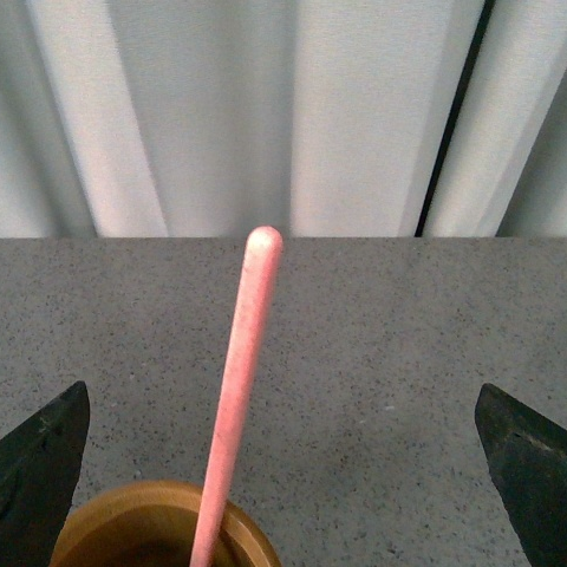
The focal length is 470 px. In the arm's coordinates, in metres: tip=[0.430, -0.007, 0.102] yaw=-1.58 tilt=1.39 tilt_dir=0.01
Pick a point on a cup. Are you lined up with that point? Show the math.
Cup: pixel (137, 525)
Going straight down, the gripper lands: below the image
Offset right in the image ≈ -0.044 m
Offset up in the image ≈ 0.003 m
Image right, in the arm's axes = (cos(yaw), sin(yaw)) = (cos(-1.58), sin(-1.58)) = (-0.009, -1.000)
Image up, in the arm's axes = (-sin(yaw), cos(yaw)) = (1.000, -0.009)
Move = offset right × image right + offset up × image up = -0.044 × (-0.009, -1.000) + 0.003 × (1.000, -0.009) = (0.003, 0.044) m
Goal = tip + move = (0.430, -0.007) + (0.003, 0.044) = (0.433, 0.037) m
Distance to move = √(0.003² + 0.044²) = 0.044 m
Lined up (within 0.02 m)? 0.044 ≥ 0.02, so no
